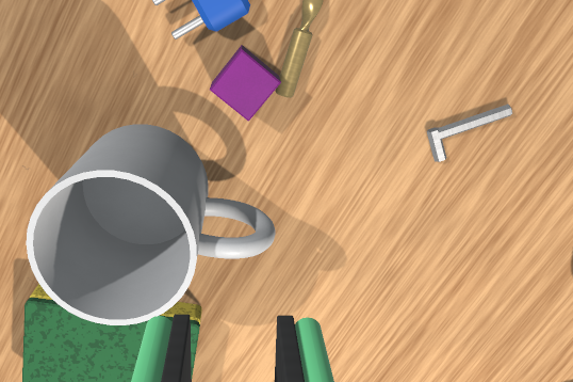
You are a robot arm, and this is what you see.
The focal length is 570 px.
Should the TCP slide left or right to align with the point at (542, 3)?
right
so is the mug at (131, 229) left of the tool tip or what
yes
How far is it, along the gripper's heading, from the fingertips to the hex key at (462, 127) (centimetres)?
approx. 23.2 centimetres
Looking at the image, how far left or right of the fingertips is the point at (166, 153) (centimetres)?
3.4 centimetres to the left
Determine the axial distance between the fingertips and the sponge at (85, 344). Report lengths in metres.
approx. 0.216 metres
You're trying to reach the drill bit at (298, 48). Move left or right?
right
